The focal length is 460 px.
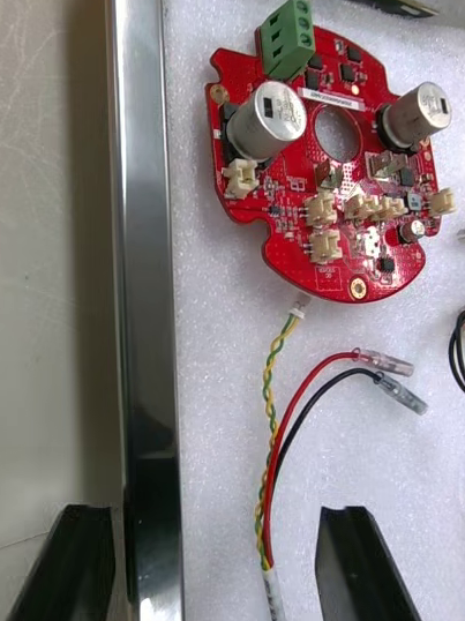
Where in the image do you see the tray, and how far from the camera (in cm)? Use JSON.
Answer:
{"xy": [141, 217], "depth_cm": 11.0}

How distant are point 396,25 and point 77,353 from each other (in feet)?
0.562

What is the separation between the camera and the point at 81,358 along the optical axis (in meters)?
0.120

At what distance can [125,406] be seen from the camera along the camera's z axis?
0.109m

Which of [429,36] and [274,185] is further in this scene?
[429,36]

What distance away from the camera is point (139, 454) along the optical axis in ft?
0.361

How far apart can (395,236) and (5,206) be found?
125 mm

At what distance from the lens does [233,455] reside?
14.6 centimetres

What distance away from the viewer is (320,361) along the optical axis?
0.162 m

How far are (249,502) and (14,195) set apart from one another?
11.6 cm

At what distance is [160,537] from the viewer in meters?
0.112

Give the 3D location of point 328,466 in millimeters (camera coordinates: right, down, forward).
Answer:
(34, 56, 165)

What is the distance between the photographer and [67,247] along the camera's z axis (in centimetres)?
11.7

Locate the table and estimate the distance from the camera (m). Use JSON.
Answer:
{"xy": [31, 217], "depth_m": 0.113}

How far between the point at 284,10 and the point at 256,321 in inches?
3.75

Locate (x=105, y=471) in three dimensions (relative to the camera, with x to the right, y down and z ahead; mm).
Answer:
(-35, 44, 125)

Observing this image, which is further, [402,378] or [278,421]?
[402,378]

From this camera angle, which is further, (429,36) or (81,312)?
(429,36)

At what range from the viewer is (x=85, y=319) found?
120 millimetres
